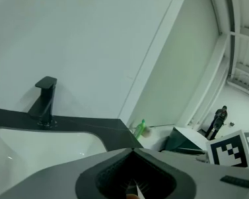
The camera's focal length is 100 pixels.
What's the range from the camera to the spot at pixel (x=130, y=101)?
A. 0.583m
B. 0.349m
A. 0.583m
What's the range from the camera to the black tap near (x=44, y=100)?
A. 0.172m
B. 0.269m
B. 0.269m
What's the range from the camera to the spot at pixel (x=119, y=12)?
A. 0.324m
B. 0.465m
A. 0.324m
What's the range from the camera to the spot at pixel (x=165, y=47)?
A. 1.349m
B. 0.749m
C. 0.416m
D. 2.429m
B. 0.749m
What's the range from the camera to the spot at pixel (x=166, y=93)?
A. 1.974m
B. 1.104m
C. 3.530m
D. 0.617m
B. 1.104m
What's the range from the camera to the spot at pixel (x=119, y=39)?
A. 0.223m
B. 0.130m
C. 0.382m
C. 0.382m
